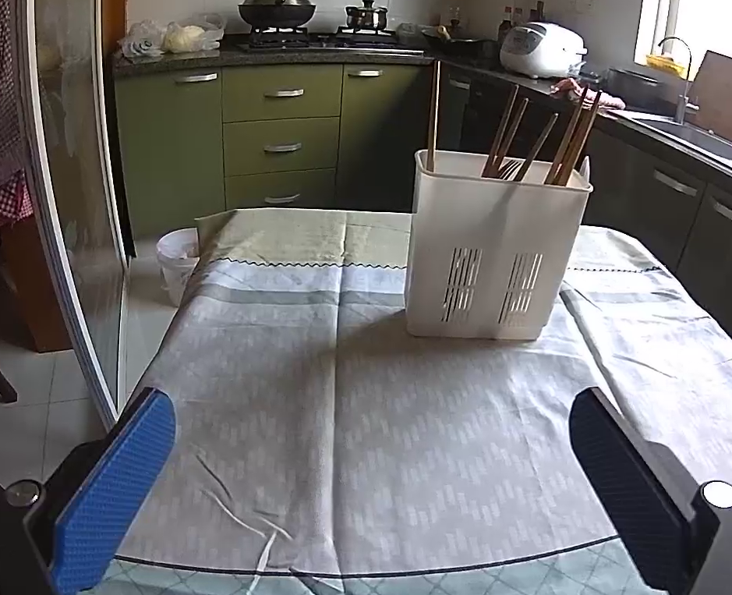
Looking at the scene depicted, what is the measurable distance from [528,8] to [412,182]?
3.342 feet

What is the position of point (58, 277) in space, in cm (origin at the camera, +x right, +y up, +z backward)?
(-58.4, 2.8, -77.7)

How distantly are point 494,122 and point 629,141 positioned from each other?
58.5 cm

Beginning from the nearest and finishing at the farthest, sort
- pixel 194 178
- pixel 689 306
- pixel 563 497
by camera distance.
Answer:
1. pixel 563 497
2. pixel 689 306
3. pixel 194 178

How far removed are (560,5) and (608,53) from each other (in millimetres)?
350

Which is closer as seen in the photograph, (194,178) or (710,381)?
(710,381)

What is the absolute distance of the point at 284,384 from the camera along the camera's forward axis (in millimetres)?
380

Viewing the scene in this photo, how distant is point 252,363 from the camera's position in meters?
0.40

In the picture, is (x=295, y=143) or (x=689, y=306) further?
(x=295, y=143)

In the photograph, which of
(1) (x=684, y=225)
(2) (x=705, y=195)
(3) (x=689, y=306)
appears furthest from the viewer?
(1) (x=684, y=225)

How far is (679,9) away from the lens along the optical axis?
51.29 inches

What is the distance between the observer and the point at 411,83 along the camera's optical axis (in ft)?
6.00

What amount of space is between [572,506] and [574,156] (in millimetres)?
285

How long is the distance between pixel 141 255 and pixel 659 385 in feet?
6.27

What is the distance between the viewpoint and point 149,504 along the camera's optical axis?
0.27m

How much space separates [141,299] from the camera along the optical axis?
162.2 cm

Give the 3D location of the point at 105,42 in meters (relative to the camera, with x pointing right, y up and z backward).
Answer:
(-0.983, 0.931, -1.416)

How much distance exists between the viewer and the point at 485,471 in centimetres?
32.0

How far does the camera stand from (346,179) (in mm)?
1994

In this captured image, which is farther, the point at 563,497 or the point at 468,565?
the point at 563,497

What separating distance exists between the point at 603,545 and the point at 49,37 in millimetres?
1136

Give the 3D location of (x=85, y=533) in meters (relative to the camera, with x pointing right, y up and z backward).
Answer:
(-0.050, -0.043, -0.068)

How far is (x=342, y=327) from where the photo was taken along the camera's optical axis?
1.464 ft
